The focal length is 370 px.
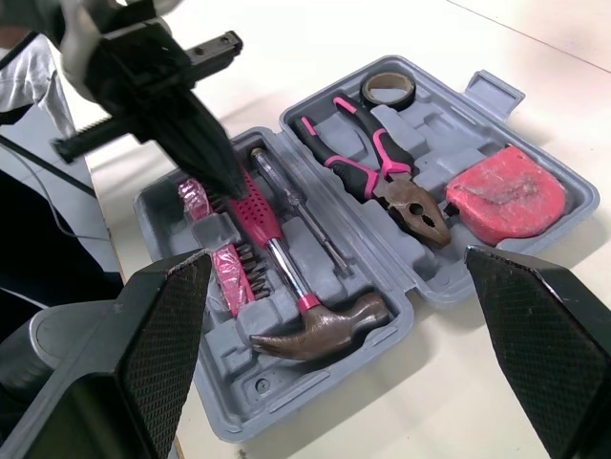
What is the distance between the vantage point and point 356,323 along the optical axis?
199 mm

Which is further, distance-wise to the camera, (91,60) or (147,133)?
(147,133)

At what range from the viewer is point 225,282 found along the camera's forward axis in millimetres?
232

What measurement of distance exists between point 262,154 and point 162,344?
23.6 centimetres

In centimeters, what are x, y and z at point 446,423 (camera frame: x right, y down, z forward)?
(6.6, 9.1, 17.7)

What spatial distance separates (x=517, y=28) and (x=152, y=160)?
342mm

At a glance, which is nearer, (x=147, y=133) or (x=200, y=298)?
(x=200, y=298)

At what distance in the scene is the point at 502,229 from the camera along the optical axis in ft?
0.68

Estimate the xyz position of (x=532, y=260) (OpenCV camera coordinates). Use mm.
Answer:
(48, 6, 80)

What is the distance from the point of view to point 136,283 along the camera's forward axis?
72 millimetres

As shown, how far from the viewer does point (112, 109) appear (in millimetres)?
206

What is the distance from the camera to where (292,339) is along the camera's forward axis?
0.659ft

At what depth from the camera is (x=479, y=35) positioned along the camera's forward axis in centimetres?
32.8

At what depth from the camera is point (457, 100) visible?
0.890 ft

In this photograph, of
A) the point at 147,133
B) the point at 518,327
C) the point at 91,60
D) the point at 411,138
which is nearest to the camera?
the point at 518,327

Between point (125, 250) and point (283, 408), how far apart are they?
0.17 metres

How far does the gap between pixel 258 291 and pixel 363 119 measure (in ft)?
0.49

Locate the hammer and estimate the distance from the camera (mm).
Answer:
[316,326], 202 mm
